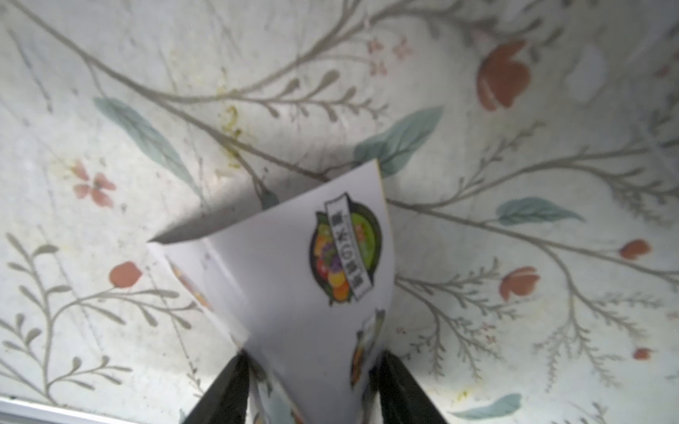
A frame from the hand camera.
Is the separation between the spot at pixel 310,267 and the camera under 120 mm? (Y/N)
Y.

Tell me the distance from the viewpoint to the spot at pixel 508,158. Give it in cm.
7.0 cm.

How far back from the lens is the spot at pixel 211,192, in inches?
2.6 in.

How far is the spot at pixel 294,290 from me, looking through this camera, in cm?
6.3 cm.

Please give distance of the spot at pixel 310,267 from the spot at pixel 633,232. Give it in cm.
9.0 cm.

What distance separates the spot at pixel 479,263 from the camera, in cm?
8.1 cm.

